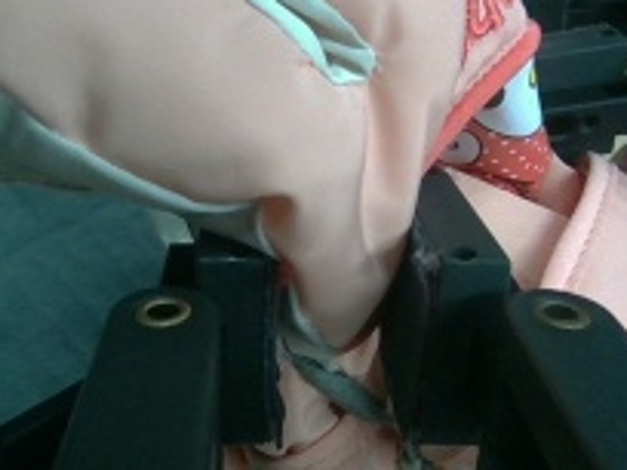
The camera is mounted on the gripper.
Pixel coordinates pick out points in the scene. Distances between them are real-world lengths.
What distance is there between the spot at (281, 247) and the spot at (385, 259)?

0.015 meters

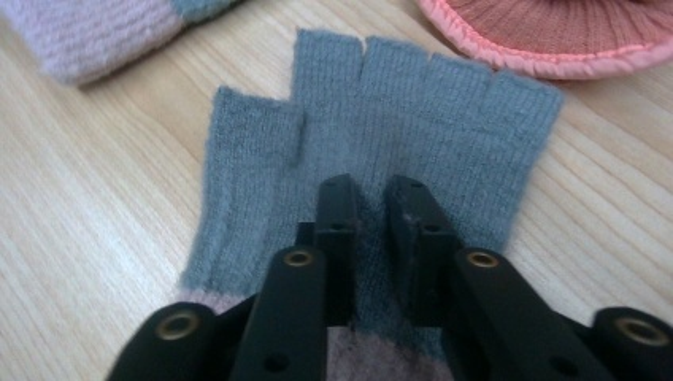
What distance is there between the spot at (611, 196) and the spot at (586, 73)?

0.044 meters

